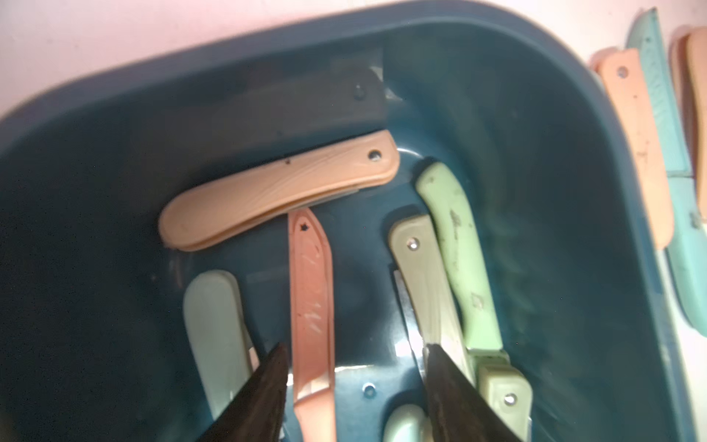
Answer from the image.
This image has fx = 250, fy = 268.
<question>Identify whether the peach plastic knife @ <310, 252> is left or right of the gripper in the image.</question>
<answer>Left.</answer>
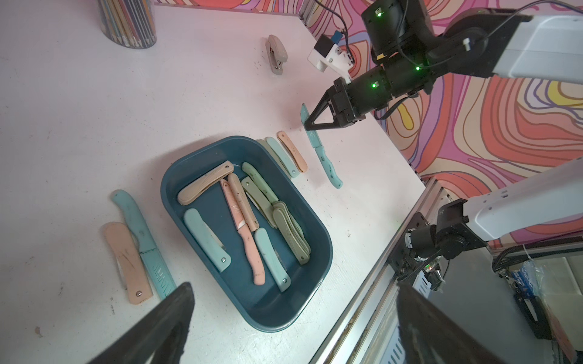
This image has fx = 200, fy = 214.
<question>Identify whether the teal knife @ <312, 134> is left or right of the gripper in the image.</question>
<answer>Right.</answer>
